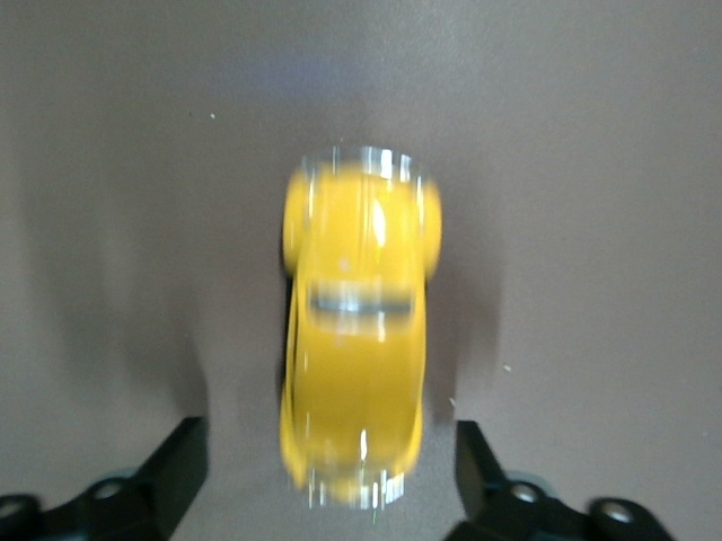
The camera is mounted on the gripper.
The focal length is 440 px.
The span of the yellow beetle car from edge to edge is four centimetres.
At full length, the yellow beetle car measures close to eleven centimetres.
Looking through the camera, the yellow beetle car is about twelve centimetres away.
